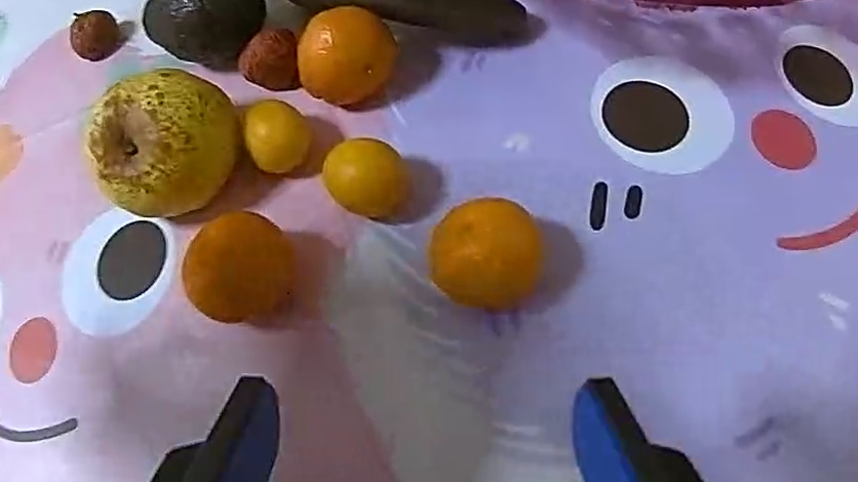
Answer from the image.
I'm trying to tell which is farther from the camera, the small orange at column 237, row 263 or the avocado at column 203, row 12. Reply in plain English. Comparing the avocado at column 203, row 12 and the small orange at column 237, row 263, the more distant object is the avocado.
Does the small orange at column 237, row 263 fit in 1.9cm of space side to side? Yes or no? No
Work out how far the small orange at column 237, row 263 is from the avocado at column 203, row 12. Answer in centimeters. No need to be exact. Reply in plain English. The avocado at column 203, row 12 lies at a distance from the small orange at column 237, row 263 of about 14cm.
